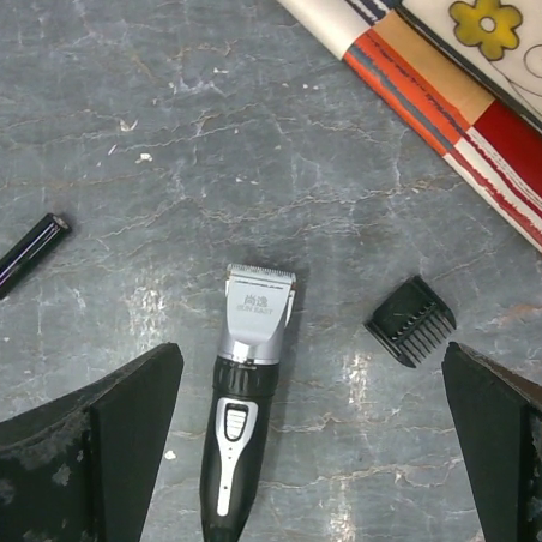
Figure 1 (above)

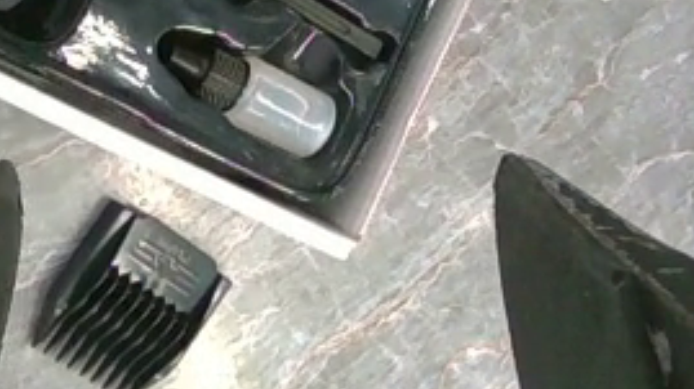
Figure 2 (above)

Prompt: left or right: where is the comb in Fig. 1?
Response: right

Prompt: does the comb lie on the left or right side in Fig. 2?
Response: left

